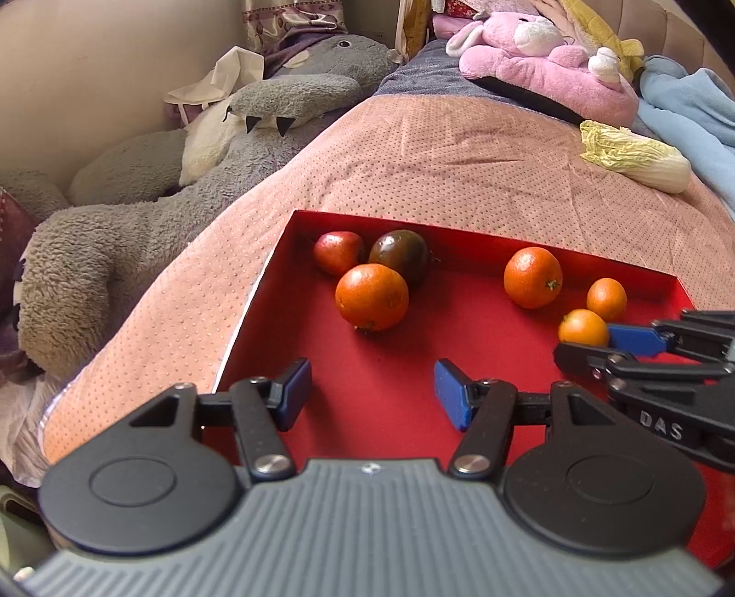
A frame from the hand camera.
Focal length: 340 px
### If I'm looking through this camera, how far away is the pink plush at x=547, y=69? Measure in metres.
Approximately 0.456 metres.

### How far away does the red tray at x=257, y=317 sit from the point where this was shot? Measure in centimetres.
Maybe 16.8 centimetres.

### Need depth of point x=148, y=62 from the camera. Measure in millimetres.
Roughly 747 millimetres from the viewpoint.

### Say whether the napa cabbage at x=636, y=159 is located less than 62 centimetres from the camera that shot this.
yes

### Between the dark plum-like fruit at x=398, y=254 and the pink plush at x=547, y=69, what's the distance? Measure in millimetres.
Roughly 530 millimetres in a straight line.

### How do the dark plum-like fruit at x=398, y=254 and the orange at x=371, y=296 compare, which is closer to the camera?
The orange is nearer.

